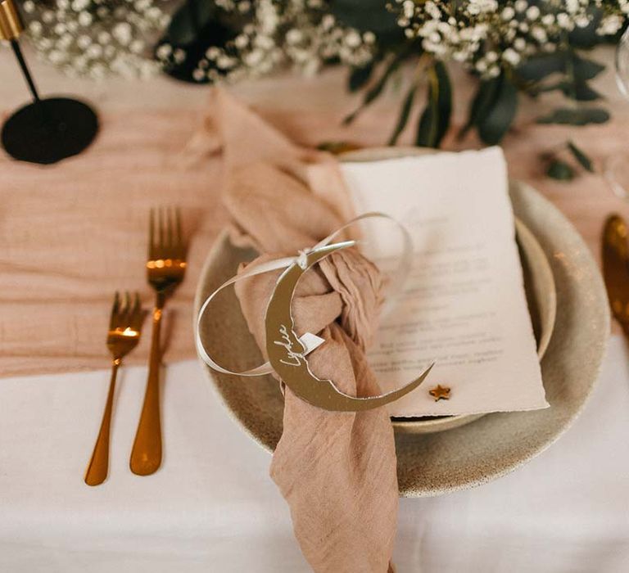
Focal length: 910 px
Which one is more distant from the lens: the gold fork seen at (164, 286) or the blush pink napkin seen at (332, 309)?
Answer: The gold fork
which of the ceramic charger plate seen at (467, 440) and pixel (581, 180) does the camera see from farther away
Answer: Pixel (581, 180)
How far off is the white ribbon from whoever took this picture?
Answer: 549 millimeters
